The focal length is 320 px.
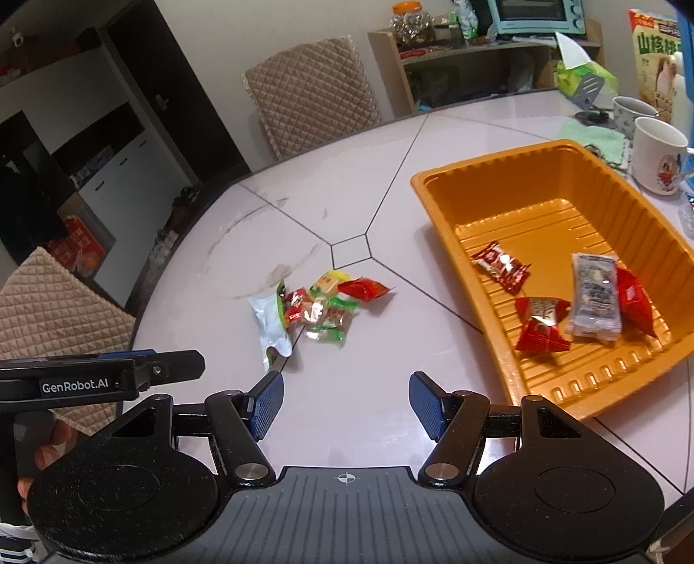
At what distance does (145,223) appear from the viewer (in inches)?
86.95

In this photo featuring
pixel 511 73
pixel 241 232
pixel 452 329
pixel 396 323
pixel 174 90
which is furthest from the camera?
pixel 174 90

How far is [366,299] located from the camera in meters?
0.30

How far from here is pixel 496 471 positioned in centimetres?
5.3

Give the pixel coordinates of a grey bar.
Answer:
(594, 300)

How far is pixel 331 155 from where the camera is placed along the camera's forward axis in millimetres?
575

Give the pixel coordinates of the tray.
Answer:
(438, 204)

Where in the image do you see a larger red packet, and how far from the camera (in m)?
(542, 326), 0.203 m

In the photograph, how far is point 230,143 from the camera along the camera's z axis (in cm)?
262.7

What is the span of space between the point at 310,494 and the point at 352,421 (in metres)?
0.21

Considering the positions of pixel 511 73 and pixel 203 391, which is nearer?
pixel 203 391

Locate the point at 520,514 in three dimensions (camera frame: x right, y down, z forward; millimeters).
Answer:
(30, 37, 41)

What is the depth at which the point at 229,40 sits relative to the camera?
967mm

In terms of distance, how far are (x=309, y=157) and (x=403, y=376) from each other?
501 mm

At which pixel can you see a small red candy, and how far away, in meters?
(499, 265), 0.272 meters

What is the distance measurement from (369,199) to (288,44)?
112.3 cm

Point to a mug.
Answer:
[659,156]

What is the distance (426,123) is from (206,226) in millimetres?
469

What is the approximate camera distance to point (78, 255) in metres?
1.65

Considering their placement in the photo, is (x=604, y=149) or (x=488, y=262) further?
(x=604, y=149)

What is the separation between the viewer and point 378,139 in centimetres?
55.9

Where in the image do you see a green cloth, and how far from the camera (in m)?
[594,135], 0.336 m

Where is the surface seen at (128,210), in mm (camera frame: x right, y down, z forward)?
(-1684, -690, 2024)
